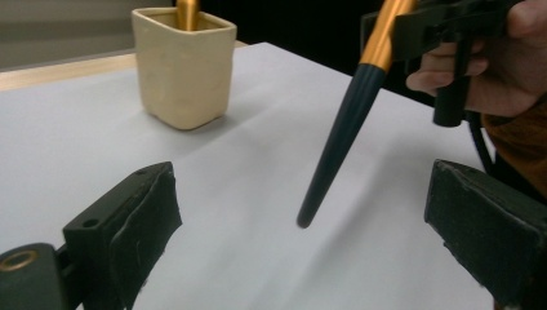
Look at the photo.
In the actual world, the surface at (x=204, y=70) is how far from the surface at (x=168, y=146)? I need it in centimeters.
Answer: Around 8.6cm.
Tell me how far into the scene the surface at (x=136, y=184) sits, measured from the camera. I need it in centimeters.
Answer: Around 7.7cm.
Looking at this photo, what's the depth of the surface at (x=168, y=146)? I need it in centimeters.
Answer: Around 28.6cm.
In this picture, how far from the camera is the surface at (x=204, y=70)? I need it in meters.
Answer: Around 0.277m.
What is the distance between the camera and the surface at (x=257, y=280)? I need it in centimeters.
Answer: Around 19.1cm.
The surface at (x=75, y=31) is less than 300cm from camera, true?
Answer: Yes.
